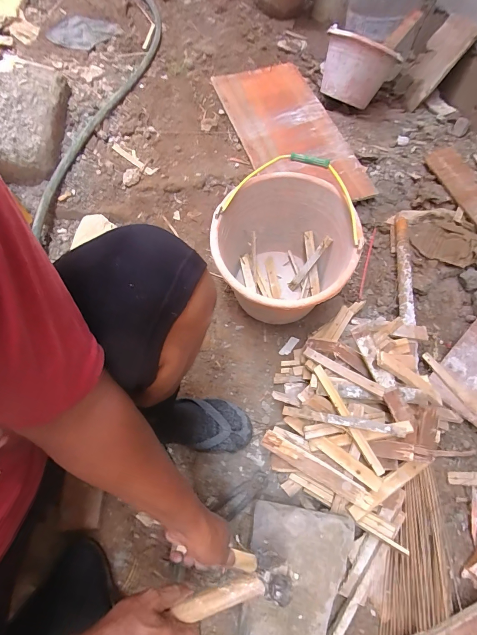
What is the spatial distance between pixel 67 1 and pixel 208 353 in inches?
71.24

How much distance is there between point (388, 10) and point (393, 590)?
1575mm

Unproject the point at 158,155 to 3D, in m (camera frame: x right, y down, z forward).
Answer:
(-0.259, -0.525, 1.057)

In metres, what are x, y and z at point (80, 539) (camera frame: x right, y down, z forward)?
(-0.299, 0.422, 0.609)

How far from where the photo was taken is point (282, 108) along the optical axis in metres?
1.160

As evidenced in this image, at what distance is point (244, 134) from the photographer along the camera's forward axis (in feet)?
3.522

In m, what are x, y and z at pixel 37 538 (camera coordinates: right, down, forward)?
(-0.372, 0.411, 0.596)

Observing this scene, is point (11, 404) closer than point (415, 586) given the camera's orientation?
Yes

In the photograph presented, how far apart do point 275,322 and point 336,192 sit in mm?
323

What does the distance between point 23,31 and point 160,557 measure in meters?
1.857

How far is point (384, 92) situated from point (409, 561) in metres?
1.491

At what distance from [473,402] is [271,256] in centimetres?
57.6

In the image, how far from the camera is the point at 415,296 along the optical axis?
0.848 meters

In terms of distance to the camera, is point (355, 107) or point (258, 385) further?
point (355, 107)

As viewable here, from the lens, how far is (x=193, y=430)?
63.2 cm

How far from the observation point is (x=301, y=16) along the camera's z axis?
5.870ft

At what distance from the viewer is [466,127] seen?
1.099 metres

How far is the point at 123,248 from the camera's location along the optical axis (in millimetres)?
309

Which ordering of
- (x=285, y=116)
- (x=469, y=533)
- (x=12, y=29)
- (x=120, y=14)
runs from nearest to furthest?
(x=469, y=533)
(x=285, y=116)
(x=12, y=29)
(x=120, y=14)

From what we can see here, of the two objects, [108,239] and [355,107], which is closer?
[108,239]

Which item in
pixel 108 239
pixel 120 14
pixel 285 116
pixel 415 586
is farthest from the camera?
pixel 120 14

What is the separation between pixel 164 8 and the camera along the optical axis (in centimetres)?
159.8

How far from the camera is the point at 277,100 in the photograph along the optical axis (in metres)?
1.175
